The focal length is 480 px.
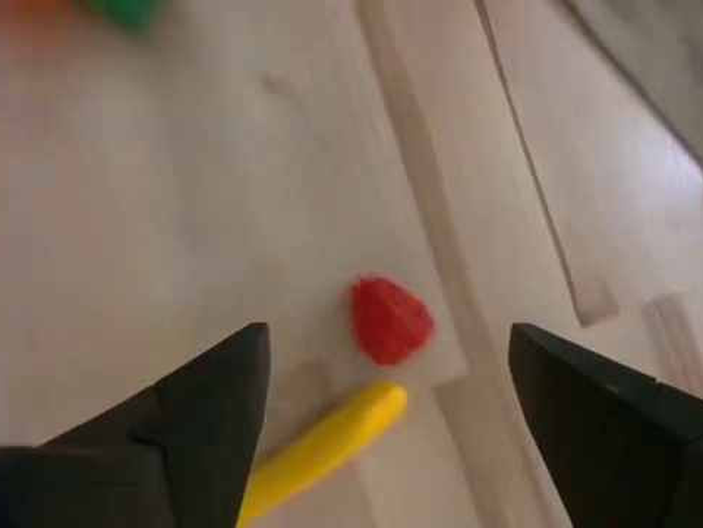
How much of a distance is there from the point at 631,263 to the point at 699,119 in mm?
62

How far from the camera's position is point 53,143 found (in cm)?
13.9

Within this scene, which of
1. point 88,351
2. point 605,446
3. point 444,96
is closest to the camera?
point 605,446

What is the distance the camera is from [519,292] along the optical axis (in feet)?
0.522

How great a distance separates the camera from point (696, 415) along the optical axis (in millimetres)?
62

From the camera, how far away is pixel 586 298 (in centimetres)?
16.3

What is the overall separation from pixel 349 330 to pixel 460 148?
7.1 centimetres

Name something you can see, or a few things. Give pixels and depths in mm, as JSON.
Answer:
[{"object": "red berry", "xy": [390, 321], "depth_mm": 138}]

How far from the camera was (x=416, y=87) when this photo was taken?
15.9 cm

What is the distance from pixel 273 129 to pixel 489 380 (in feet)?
0.349

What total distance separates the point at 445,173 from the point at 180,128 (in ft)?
0.279

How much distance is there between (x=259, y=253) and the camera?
0.480ft

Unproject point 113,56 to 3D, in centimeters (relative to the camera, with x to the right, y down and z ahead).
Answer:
(-7.2, -6.3, 14.4)

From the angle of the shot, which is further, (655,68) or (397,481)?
(655,68)

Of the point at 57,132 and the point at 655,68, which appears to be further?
the point at 655,68

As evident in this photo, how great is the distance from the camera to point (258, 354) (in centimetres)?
9.6

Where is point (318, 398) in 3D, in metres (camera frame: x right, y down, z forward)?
(-0.010, 0.041, 0.146)

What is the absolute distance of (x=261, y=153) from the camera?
0.149m
